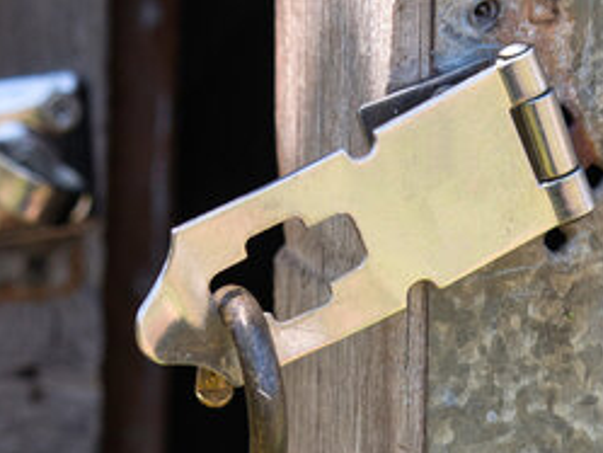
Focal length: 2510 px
Ignore everything else; how wide is the metal hasp plate at pixel <398, 211>? (in millimeters)
33 millimetres
From this vantage point, how far off is the padlock shackle at pixel <260, 415>? (in millimeters)
434 millimetres
The metal hasp plate at pixel <398, 211> — real length? (in millimeters)
84 millimetres
Using depth, how far is the metal hasp plate at pixel <398, 211> from the padlock shackle at pixel <260, 415>? (in millimeters)
44 millimetres
